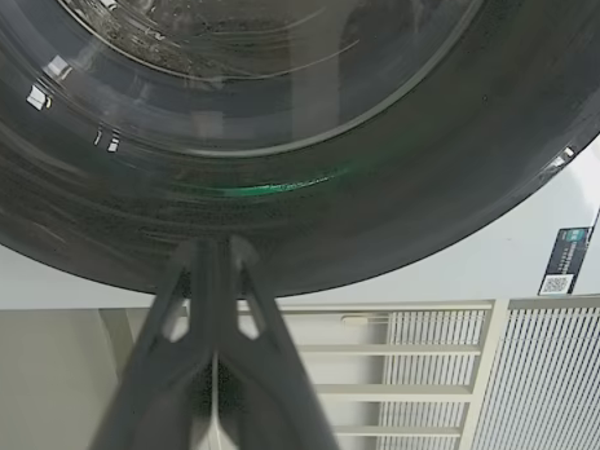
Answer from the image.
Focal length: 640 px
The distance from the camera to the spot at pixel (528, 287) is 0.50m.
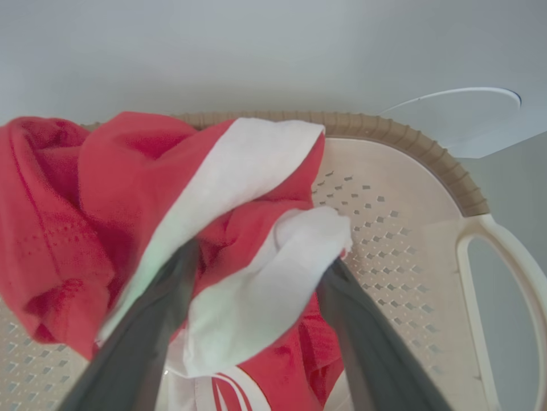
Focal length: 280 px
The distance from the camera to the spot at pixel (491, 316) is 0.34m.
